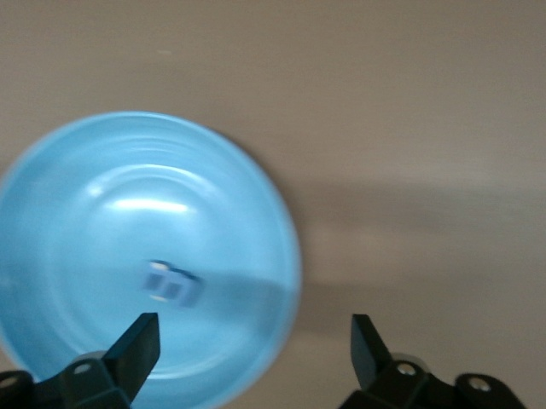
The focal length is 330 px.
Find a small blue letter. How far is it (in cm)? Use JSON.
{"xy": [171, 283], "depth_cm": 22.2}
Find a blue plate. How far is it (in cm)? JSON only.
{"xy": [101, 171], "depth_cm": 22.1}
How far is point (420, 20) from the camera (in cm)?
22.2
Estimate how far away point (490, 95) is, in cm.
22.5
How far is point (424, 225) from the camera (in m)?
0.231
